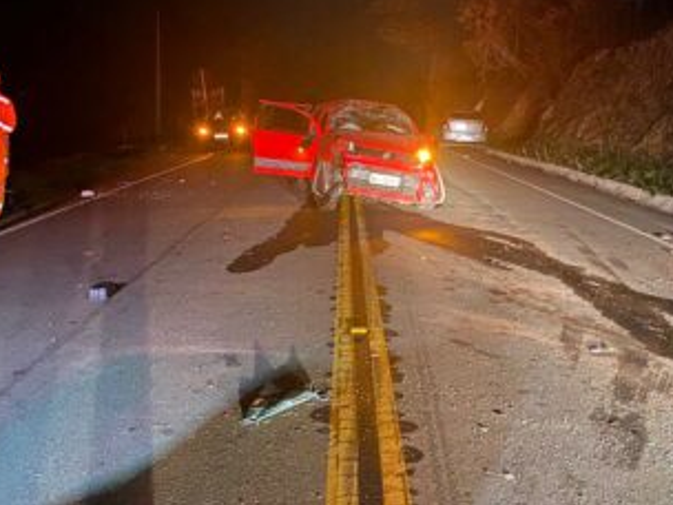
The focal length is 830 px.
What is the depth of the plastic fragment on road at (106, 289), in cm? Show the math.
Edge pixels: (89, 287), (123, 287)
Physical size ≈ 31.9 cm
Size in pixels = 123 − 89 = 34 px
Distance = focal length × physical size / size in pixels = 830 × 31.9 / 34 = 778.7 cm
